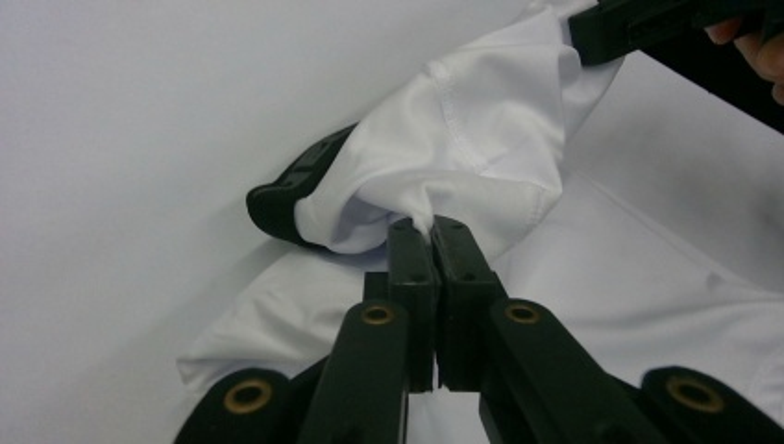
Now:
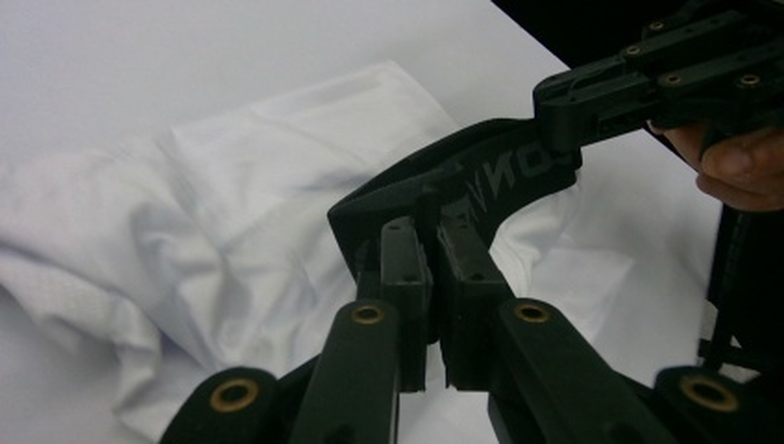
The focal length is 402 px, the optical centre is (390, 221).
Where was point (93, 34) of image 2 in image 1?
[173, 119]
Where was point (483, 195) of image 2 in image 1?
moved
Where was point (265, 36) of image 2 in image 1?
[324, 87]
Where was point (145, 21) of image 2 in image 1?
[215, 95]
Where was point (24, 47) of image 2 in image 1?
[121, 144]
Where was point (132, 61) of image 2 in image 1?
[208, 140]
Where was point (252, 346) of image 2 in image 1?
hidden
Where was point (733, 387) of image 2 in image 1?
on the gripper
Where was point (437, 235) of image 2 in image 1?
on the gripper
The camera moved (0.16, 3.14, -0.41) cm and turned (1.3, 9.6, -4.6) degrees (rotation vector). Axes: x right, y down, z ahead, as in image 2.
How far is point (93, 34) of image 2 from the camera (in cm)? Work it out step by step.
In image 1: (173, 119)
Lens distortion: small
Corrected for the turn = (173, 119) rotated by (-1.3, -9.6, 4.6) degrees = (88, 96)
Disparity in y = 96 − 34 = 62 px
Pixels from centre = 96 − 221 = -125 px
Depth = (focal length × move down − pixels from centre × move ahead) ÷ disparity = (402 × 3.14 − (-125) × (-0.41)) ÷ 62 = (1262.28 − 51.25) ÷ 62 = 1211.03 ÷ 62 = 19.5 cm
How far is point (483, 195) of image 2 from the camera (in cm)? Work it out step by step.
In image 1: it moved, so can't triangulate
Depth by eye ≈ 14.7 cm
